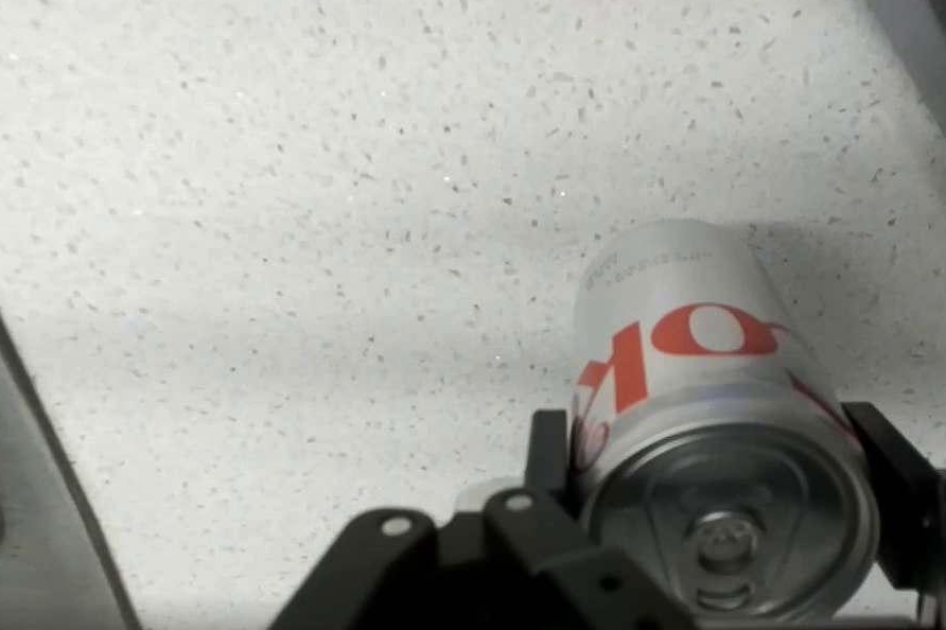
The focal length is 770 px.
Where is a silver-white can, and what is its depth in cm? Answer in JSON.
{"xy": [719, 418], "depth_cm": 13.3}
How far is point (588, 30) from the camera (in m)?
0.23
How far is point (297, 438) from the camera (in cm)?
31.4
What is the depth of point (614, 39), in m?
0.23
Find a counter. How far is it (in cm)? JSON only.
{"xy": [299, 260], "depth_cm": 27.2}
